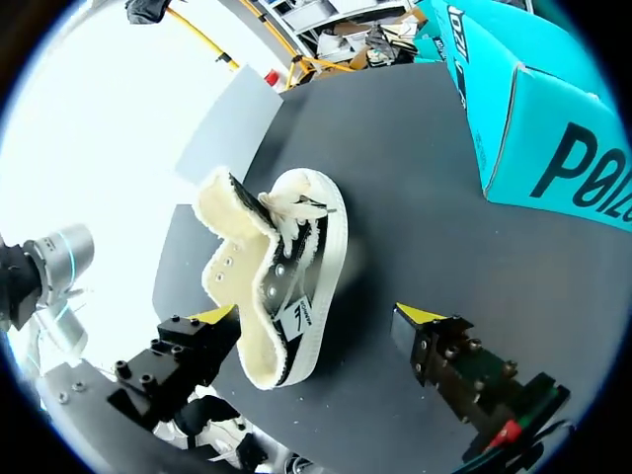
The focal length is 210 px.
What's the camera's distance to the point at [305, 368], in m? Leave out the unit. 0.188
Let me know the depth of the point at [224, 383]. Answer in m. Leave out the unit. 0.257
Assess if the point at [341, 99] is at a larger distance from the camera than the point at [457, 90]. yes
Tell which is farther away: the point at [427, 254] or the point at [416, 110]. point at [416, 110]
the depth at the point at [283, 122], in m? Leave out the unit. 0.386
What's the as-the-crow-flies distance from the point at [457, 90] to the point at [305, 368], in m? Leave out the unit. 0.431
Measure how far the point at [416, 110] and the point at [341, 99] are from each other. Answer in m. Leave out the unit. 0.150
